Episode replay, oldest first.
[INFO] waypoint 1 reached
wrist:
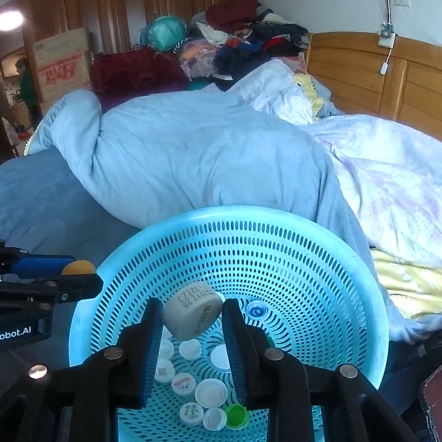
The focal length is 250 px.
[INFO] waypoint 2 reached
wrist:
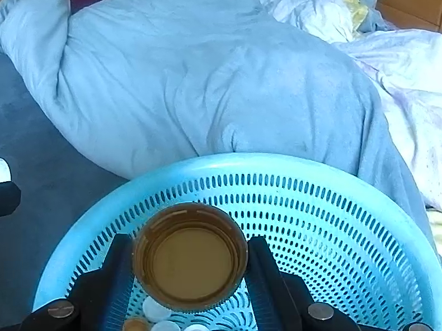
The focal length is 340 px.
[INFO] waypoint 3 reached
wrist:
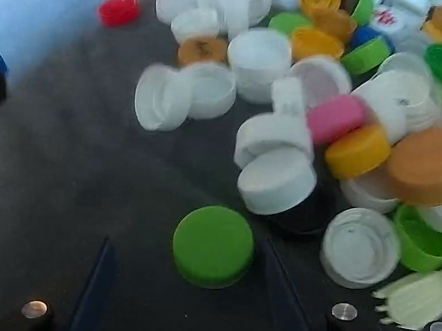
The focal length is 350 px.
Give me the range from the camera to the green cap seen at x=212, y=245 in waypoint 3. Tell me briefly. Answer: Close to 118 mm.
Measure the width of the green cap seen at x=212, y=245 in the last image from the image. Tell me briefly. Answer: It's about 29 mm across.
